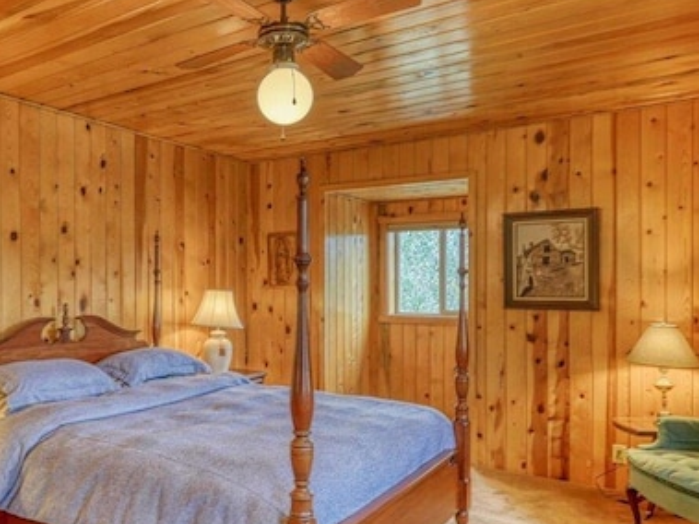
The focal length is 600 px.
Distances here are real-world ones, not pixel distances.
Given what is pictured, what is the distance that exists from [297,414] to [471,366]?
2969 mm

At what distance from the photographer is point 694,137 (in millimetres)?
4124

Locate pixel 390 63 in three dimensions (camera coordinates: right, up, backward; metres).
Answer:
(0.19, 1.02, -3.23)

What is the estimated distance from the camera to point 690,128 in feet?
13.6

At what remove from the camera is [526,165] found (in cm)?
456

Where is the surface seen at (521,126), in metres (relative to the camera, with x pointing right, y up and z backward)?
(1.19, 0.96, -4.56)

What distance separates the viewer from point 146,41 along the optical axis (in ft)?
9.17

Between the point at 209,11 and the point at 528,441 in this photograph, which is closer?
the point at 209,11

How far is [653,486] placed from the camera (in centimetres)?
325

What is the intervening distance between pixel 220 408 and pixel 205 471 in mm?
1036

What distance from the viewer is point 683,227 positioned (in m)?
4.12

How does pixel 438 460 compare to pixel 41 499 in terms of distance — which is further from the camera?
pixel 438 460

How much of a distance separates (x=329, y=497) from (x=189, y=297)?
10.0 ft

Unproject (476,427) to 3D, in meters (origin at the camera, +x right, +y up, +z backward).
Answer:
(0.95, -1.27, -4.72)

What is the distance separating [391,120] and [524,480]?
2703 millimetres

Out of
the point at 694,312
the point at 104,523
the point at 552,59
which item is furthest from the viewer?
the point at 694,312

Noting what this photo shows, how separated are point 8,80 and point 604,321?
4052 millimetres

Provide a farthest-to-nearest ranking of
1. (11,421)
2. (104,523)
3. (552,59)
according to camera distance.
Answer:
(552,59) → (11,421) → (104,523)

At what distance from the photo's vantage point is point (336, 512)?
7.09ft

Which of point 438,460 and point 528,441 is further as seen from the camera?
point 528,441

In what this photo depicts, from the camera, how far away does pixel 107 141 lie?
4.17 meters

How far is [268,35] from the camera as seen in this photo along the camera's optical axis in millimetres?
2293

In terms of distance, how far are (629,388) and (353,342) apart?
238cm
